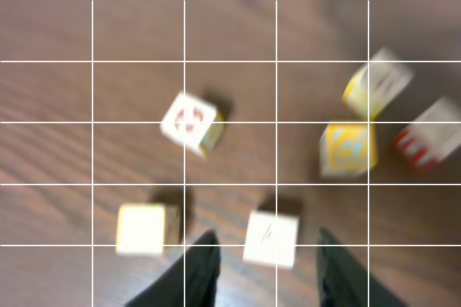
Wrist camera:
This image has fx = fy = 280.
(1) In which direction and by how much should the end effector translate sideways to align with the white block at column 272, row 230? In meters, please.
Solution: From here, 0.006 meters to the right.
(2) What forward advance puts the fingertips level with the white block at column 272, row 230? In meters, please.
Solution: Something like 0.061 meters.
